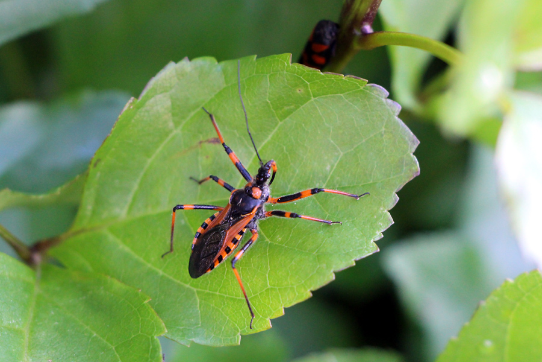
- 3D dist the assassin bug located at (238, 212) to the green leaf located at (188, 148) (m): 0.016
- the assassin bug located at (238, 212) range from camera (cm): 8.1
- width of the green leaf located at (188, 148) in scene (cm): 3.0
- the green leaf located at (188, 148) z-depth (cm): 6.8
